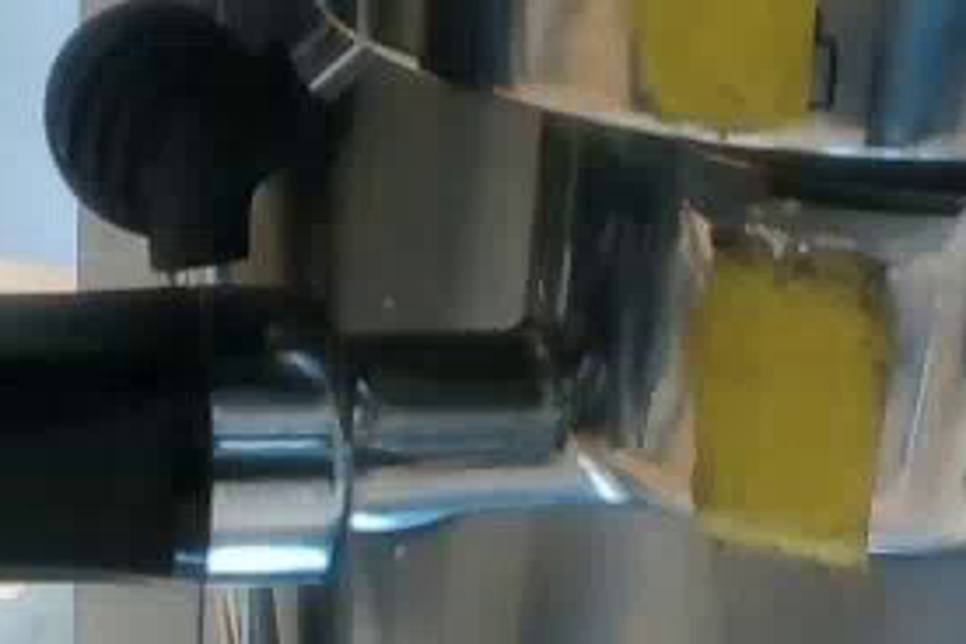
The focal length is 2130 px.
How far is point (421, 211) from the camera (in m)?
0.26
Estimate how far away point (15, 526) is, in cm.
18.9
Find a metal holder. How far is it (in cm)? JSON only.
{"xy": [964, 425], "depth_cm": 17.3}
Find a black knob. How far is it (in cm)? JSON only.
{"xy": [159, 113], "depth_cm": 24.5}
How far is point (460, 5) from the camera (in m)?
0.15
